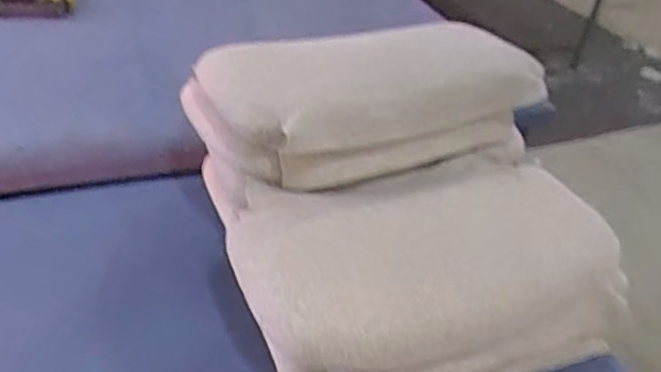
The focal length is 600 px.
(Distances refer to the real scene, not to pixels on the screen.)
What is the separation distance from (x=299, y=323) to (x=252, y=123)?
23.0 cm

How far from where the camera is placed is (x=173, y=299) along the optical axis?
73.4cm

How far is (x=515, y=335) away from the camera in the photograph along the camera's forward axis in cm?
65.9

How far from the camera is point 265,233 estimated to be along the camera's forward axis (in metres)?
0.651

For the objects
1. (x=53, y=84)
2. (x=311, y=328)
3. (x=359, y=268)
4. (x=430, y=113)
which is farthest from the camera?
(x=53, y=84)

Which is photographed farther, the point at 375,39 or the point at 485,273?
the point at 375,39

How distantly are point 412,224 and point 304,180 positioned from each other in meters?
0.135

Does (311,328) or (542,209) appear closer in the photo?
(311,328)

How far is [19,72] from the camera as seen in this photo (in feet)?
4.105

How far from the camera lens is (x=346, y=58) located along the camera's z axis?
76.1cm

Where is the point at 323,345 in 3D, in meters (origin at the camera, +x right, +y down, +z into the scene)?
(-0.006, 0.145, 0.547)

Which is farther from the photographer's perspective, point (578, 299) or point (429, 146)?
point (429, 146)

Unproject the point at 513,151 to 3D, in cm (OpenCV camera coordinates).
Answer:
(25.3, -4.8, 83.5)

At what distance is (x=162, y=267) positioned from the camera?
783 mm

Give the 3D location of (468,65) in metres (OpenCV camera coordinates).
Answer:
(0.187, -0.164, 0.822)

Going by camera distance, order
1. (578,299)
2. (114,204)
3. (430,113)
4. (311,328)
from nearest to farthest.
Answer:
(311,328), (578,299), (430,113), (114,204)

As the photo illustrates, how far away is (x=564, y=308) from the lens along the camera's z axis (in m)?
0.682

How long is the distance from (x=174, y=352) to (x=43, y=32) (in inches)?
36.20

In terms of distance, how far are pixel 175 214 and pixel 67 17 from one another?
2.253 ft

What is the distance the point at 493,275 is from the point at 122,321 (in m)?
0.435

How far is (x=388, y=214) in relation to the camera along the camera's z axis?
0.693 meters

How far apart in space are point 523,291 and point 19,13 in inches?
47.87

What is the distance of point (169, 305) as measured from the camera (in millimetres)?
728
